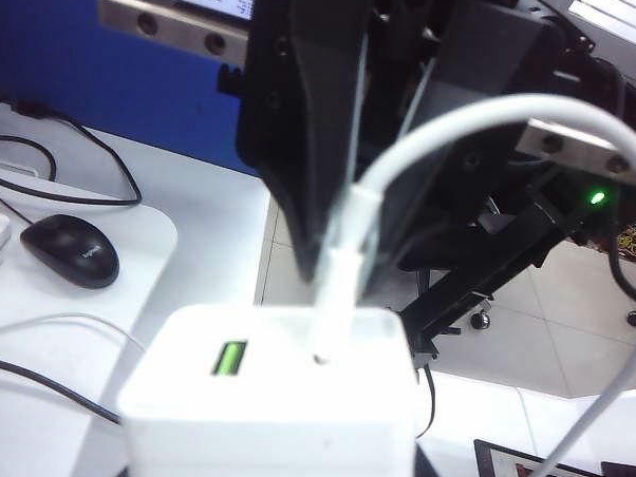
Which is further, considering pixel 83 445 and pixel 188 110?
pixel 188 110

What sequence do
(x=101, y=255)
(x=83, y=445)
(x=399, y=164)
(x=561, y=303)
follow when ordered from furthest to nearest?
(x=561, y=303) > (x=101, y=255) > (x=83, y=445) > (x=399, y=164)

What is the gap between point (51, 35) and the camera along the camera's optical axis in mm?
653

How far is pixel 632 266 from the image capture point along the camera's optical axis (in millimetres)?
2478

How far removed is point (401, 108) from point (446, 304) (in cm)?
39.4

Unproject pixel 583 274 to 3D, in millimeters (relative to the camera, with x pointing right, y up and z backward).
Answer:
(1297, -178, -2321)

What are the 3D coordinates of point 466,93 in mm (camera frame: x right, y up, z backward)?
(36, 35, -115)

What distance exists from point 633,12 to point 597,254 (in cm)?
124.2

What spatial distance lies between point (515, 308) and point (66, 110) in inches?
69.74

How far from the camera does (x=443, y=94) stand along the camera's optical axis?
118mm

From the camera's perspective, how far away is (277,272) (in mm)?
1431

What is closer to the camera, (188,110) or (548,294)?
(188,110)

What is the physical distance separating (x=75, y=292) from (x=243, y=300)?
0.20 meters

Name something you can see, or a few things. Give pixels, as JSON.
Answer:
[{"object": "thin white Type-C charging cable", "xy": [481, 123]}, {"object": "green rectangular port", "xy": [229, 357]}]

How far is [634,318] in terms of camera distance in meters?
2.18

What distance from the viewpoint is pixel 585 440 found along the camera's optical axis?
66.6cm

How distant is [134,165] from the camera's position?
2.420 ft

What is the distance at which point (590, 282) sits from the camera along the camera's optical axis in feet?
7.54
